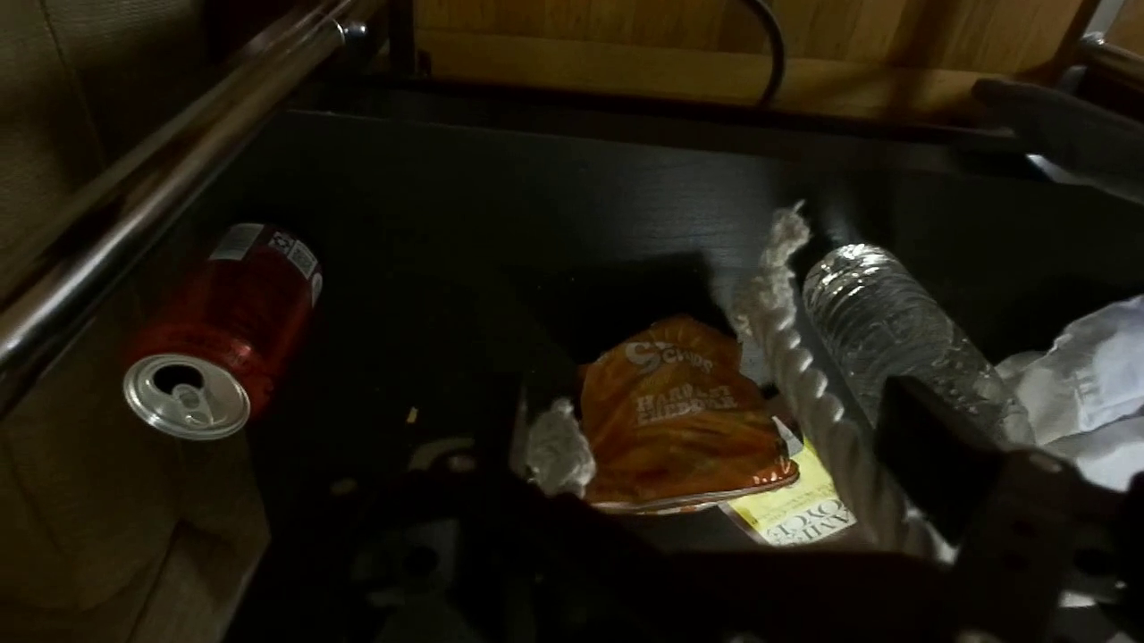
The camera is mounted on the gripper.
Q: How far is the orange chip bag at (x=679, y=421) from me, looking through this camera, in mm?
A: I'd say 378 mm.
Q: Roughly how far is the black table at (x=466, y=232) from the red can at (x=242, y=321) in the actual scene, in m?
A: Roughly 0.14 m in a straight line.
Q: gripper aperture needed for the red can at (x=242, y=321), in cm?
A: Approximately 6 cm.
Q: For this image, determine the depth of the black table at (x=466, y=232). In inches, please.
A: Approximately 16 in.
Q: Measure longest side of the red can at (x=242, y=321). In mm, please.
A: Roughly 124 mm at its longest.
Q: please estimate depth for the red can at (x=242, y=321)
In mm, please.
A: I'd estimate 312 mm.
